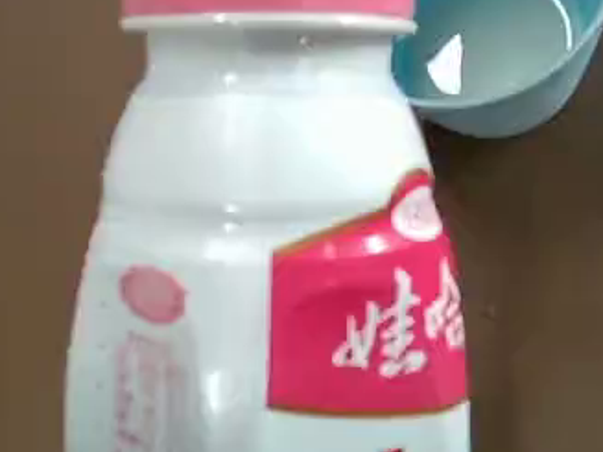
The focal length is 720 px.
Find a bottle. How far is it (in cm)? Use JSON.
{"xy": [268, 314], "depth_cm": 8.4}
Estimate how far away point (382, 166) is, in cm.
9.0
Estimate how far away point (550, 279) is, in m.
0.230
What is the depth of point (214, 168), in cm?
8.7
